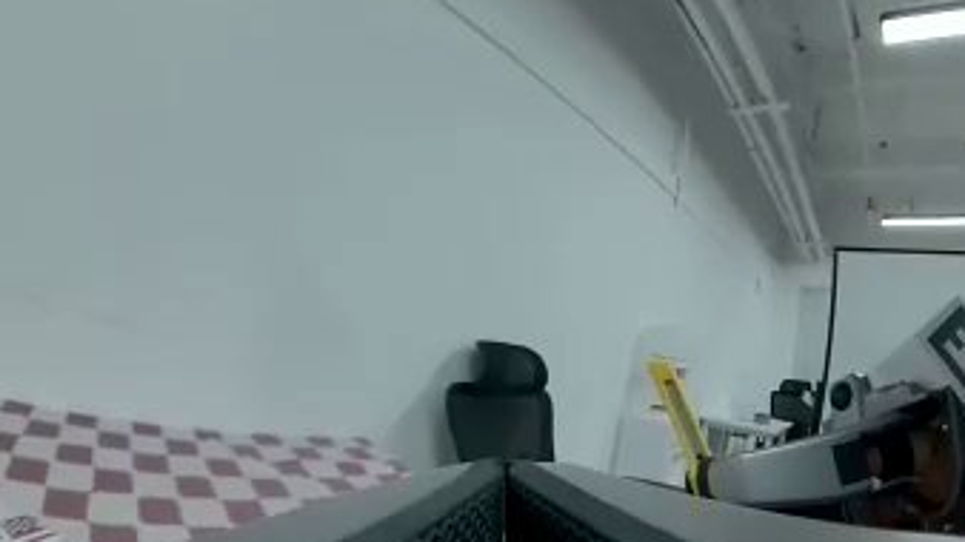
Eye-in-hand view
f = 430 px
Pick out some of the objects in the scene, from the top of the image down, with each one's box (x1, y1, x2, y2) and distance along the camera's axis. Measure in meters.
- black office chair: [445, 342, 557, 462]; 1.359 m
- black office chair: [768, 379, 819, 442]; 3.262 m

